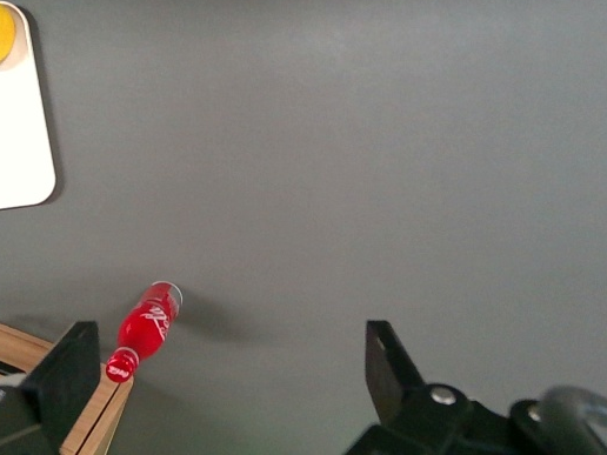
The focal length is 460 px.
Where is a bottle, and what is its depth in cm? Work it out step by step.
Position in the image: (145, 328)
Opposite edges: (123, 322), (163, 342)
Span in pixels = sqrt((163 - 123)^2 + (342 - 322)^2) = 45 px
True span: about 5.2 cm
Depth = focal length * true span / span in pixels = 460 * 5.2 / 45 = 53.2 cm
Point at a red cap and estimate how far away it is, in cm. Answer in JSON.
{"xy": [124, 361], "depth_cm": 46.0}
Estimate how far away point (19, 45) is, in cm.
58.3
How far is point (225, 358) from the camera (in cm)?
63.2
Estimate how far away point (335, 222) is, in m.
0.608
